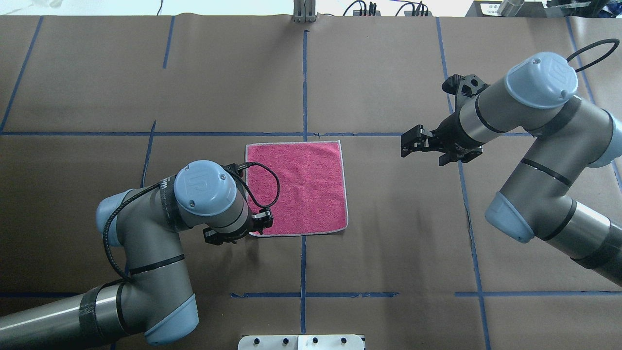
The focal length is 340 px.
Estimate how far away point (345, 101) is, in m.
0.934
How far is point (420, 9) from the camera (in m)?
1.122
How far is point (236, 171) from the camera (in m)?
0.654
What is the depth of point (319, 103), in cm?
93.4
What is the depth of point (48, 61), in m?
0.974
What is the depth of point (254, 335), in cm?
72.1
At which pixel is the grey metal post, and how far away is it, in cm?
(304, 11), 99.2 cm
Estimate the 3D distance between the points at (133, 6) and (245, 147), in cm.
76.0
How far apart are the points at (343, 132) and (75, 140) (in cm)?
70.2
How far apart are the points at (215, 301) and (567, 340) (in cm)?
76.6
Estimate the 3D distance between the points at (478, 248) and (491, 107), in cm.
41.9
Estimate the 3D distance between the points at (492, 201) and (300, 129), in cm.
51.3
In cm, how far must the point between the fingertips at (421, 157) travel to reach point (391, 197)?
14.4
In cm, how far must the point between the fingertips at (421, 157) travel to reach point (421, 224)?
17.9
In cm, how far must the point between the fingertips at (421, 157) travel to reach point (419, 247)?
21.6
